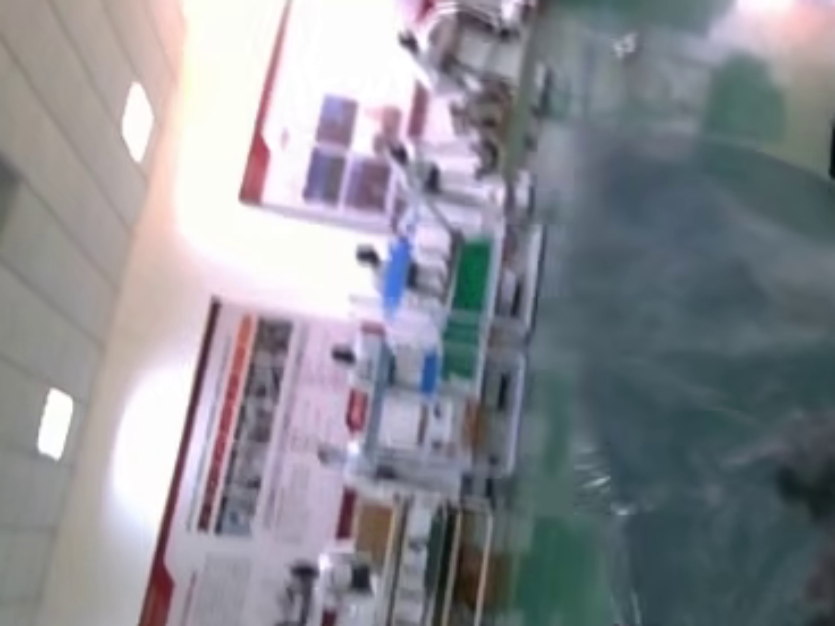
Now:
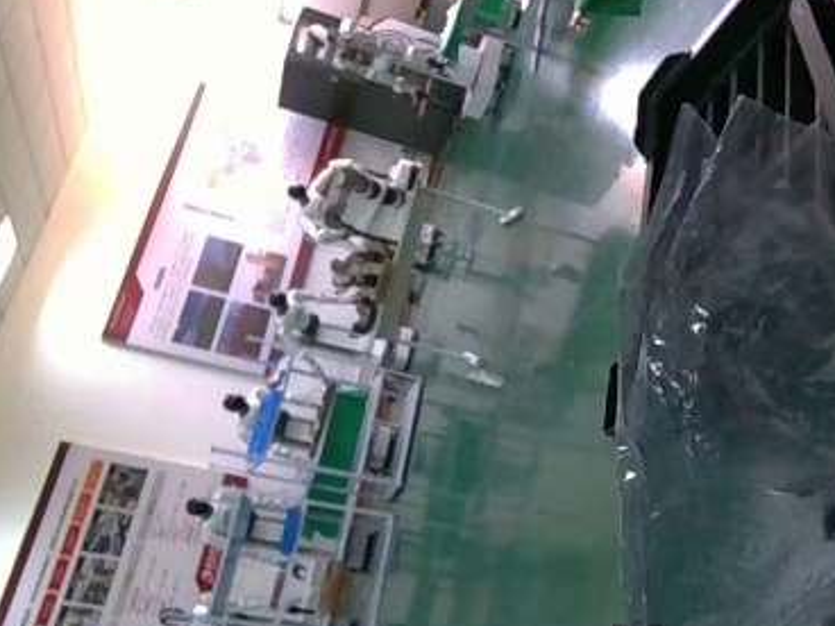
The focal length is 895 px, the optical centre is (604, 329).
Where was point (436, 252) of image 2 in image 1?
[550, 94]
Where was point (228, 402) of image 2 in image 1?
[360, 253]
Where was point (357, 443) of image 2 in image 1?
[485, 288]
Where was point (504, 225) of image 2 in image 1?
[621, 59]
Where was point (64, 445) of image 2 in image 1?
[216, 302]
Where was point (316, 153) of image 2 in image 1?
[420, 0]
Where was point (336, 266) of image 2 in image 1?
[456, 110]
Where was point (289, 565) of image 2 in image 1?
[430, 406]
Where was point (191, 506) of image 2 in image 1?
[336, 354]
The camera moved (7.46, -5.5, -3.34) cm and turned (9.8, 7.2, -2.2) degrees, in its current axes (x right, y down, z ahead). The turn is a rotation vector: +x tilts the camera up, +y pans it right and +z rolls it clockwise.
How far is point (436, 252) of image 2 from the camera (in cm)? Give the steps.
In image 1: (550, 94)
Lens distortion: small
With the camera's turn undone = (550, 94) rotated by (-9.8, -7.2, 2.2) degrees = (445, 246)
Shift in x = 445 - 436 = 9 px, too small to triangulate
Estimated depth ≈ 838.3 cm
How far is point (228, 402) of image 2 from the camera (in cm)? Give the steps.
In image 1: (360, 253)
Lens distortion: small
With the camera's turn undone = (360, 253) rotated by (-9.8, -7.2, 2.2) degrees = (235, 395)
Shift in x = 235 - 228 = 7 px, too small to triangulate
Estimated depth ≈ 704.3 cm
